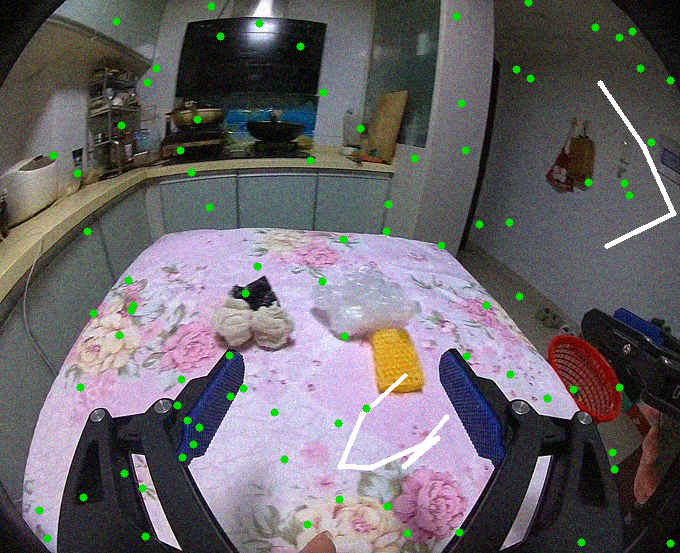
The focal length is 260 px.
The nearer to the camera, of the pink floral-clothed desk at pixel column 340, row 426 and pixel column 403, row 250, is the pink floral-clothed desk at pixel column 340, row 426.
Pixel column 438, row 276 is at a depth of 18 in.
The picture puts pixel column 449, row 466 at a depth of 7 in.
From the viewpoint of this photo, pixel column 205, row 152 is 41 in away.
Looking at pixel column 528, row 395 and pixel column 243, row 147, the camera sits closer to pixel column 528, row 395.
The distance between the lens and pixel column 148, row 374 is 8 in.
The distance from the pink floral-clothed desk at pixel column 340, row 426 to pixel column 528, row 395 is 9 in.
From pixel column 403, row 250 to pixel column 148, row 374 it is 19 in.
